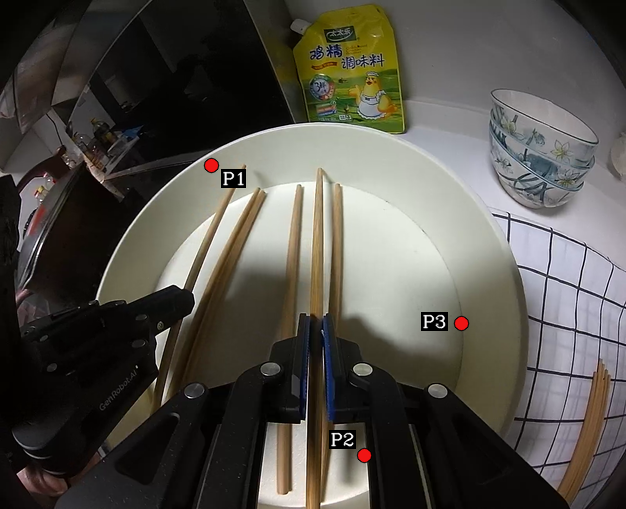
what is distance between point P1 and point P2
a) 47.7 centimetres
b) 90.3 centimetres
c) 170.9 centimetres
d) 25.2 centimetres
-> d
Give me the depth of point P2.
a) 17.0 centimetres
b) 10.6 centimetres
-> b
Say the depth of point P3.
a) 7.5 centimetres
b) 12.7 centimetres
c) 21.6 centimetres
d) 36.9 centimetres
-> b
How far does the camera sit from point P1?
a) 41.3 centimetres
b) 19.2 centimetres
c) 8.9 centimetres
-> b
